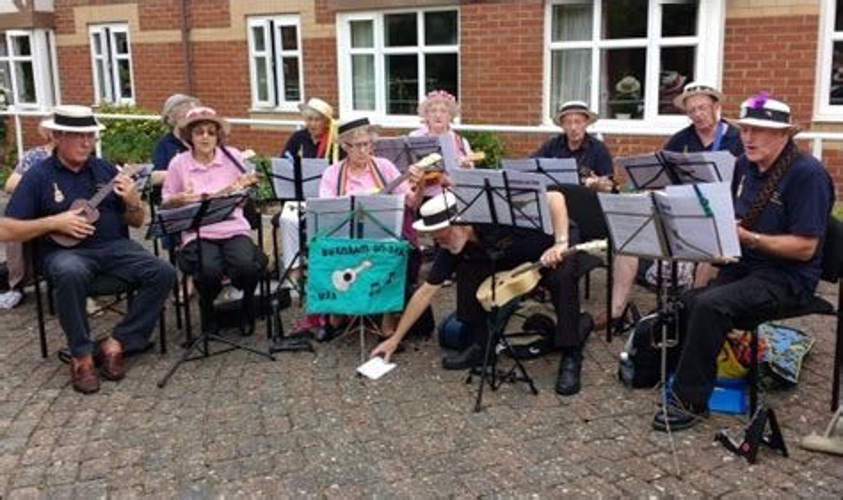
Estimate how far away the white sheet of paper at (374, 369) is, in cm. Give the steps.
Edge pixels: (356, 370), (396, 365)
True size ≈ 24.4 cm
Size in the image = sqrt((396 - 356)^2 + (370 - 365)^2) = 40 px
Focal length ≈ 820 px
Depth = focal length * true size / size in the image = 820 * 24.4 / 40 = 500.2 cm
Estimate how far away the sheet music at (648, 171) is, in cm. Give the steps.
Edge pixels: (617, 160), (672, 184)
True size ≈ 38.7 cm
Size in the image = sqrt((672 - 617)^2 + (184 - 160)^2) = 60 px
Depth = focal length * true size / size in the image = 820 * 38.7 / 60 = 528.9 cm
